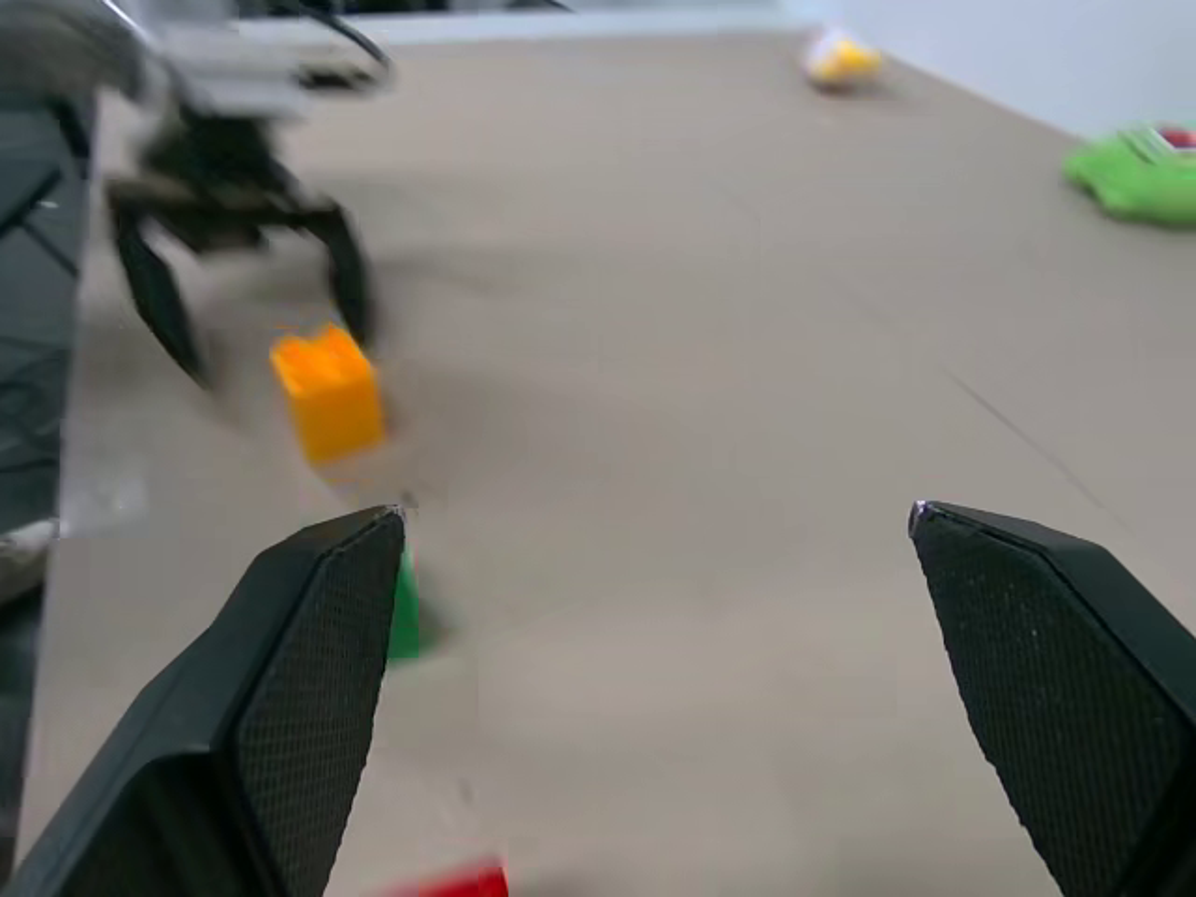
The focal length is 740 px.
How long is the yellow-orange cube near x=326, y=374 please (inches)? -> 1.8 inches.
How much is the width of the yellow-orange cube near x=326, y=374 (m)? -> 0.032 meters.
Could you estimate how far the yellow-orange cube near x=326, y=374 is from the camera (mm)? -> 266 millimeters.
